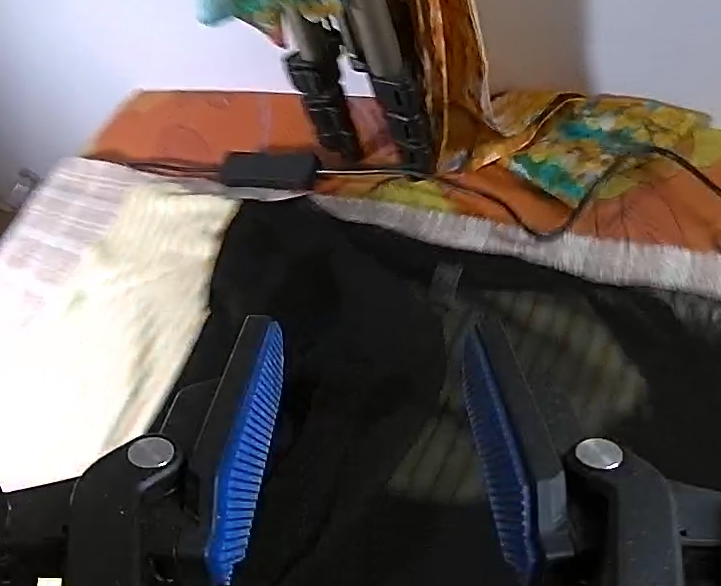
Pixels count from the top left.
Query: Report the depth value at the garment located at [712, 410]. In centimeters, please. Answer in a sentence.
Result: I'd say 20.3 cm.
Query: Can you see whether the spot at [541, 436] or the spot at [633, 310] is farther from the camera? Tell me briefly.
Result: the spot at [633, 310]
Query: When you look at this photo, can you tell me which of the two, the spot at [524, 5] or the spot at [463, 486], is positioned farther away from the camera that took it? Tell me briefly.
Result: The spot at [524, 5], by depth.
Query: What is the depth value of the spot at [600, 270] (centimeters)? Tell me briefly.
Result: About 26.1 cm from the camera.
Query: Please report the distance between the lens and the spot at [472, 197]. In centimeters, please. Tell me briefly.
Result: Roughly 30.8 cm.
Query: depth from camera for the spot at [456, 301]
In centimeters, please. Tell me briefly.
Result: 27.3 cm from the camera.
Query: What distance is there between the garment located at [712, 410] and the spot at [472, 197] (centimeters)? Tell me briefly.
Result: Estimated: 16.0 cm.
